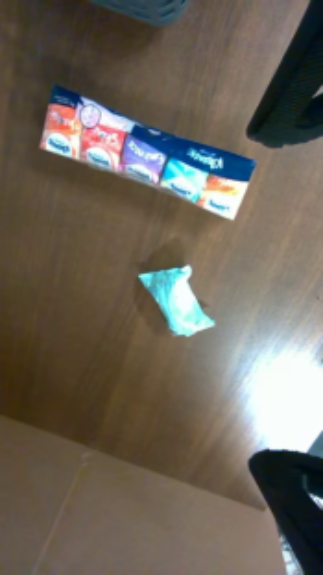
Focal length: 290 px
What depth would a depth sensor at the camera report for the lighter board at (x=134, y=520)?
about 0.508 meters
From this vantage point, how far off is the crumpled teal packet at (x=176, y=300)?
about 0.428 meters
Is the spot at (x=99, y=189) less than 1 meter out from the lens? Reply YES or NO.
YES
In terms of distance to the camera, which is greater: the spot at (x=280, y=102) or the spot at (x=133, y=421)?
the spot at (x=133, y=421)
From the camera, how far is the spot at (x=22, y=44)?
about 0.383 meters
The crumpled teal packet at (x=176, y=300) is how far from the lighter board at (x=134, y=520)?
about 0.405 meters
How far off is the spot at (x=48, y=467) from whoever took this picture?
about 0.539 meters
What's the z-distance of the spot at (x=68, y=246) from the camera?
about 0.467 meters
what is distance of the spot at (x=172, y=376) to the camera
about 0.521 meters
